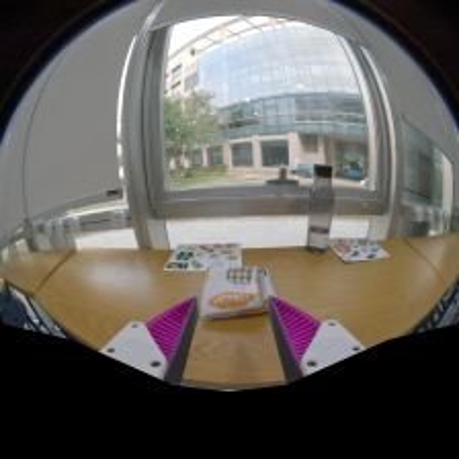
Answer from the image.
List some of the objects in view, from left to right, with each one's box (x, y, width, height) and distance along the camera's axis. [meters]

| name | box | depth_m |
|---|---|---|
| white sticker sheet | [164, 244, 78, 29] | 0.517 |
| white snack bag | [201, 266, 67, 54] | 0.312 |
| clear water bottle | [305, 164, 29, 90] | 0.420 |
| white sticker sheet | [328, 238, 61, 24] | 0.478 |

